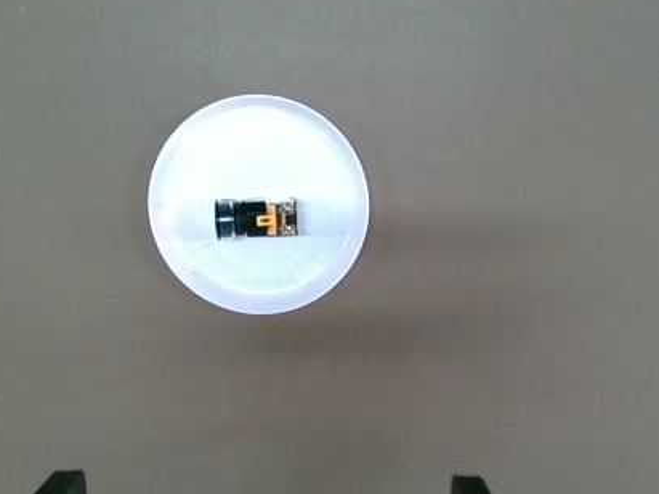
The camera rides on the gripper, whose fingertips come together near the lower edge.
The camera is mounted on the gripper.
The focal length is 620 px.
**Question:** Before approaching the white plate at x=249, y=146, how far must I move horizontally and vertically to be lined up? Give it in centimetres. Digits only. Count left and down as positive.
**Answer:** (+4.1, -11.7)

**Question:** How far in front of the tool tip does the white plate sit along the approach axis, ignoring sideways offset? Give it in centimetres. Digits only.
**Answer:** 37.9

